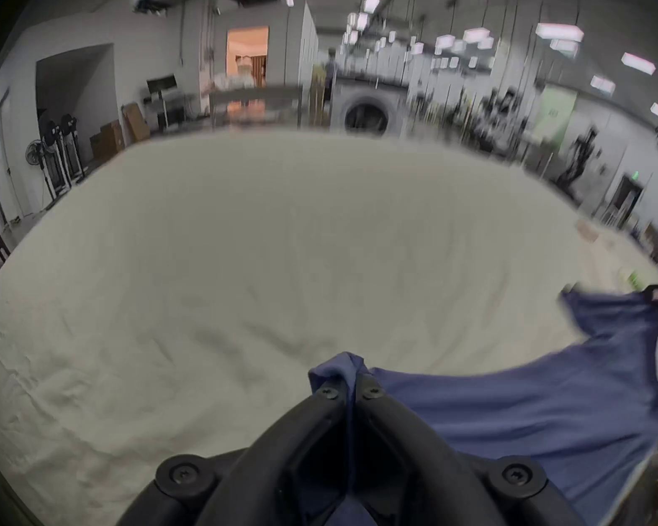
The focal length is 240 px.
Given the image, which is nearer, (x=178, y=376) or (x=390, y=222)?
(x=178, y=376)

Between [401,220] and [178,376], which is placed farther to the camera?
[401,220]

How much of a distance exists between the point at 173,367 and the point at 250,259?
0.156 meters

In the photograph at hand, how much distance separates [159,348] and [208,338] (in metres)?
0.055

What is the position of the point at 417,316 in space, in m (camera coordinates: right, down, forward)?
(0.096, 0.058, 0.242)

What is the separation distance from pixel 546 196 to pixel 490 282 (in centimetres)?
85.8

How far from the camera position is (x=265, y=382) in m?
0.181

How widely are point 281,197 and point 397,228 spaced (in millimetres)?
207

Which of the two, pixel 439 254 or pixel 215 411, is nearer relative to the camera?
pixel 215 411

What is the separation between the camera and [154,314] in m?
0.214

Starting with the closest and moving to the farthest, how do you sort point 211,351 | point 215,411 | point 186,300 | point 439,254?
point 215,411 < point 211,351 < point 186,300 < point 439,254

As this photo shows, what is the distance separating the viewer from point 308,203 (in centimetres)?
39.3

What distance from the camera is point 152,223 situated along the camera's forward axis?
1.094ft

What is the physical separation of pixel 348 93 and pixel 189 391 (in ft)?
6.522

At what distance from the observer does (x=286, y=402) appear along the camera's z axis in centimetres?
17.1

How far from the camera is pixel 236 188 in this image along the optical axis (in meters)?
0.424

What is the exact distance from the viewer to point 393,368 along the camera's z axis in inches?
7.77

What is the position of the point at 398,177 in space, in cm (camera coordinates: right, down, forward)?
(16.3, -20.8, 52.9)

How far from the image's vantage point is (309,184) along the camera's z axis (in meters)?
0.451

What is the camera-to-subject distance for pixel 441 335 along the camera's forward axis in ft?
0.738

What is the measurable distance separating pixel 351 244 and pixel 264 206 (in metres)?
0.165

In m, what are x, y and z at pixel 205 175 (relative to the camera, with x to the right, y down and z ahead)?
(-0.282, -0.200, 0.475)

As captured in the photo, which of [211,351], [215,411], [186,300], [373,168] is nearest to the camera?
[215,411]
